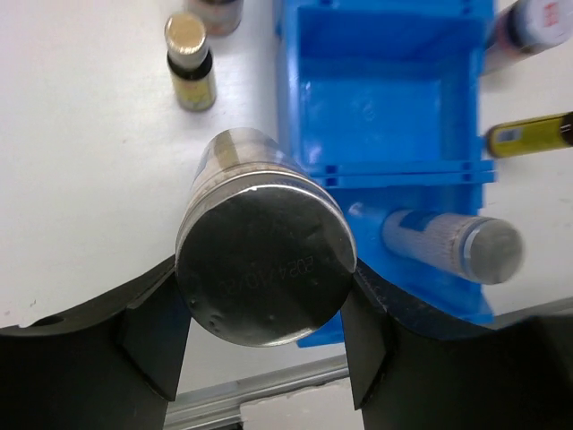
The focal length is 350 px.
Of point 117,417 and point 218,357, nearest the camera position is point 117,417.
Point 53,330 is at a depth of 6.4 centimetres.
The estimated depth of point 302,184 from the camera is 10.5 centimetres.
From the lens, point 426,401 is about 6.3 centimetres away.
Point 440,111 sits 43.4 centimetres from the camera.
